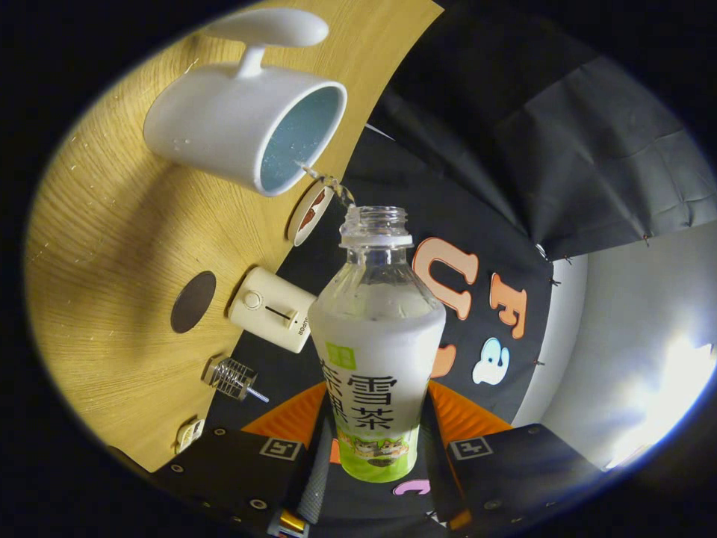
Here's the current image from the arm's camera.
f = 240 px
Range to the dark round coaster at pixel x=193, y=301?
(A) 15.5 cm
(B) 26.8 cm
B
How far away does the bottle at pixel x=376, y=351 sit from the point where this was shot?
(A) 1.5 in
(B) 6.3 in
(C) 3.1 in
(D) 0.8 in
C
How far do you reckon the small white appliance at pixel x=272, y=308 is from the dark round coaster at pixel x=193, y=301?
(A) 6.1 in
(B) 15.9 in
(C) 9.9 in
A
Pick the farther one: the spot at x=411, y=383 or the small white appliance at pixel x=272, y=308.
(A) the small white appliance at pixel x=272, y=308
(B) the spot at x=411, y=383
A
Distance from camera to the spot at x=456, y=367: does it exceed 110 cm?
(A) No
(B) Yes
A
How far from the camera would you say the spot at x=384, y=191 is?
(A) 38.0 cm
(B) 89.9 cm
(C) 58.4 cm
B
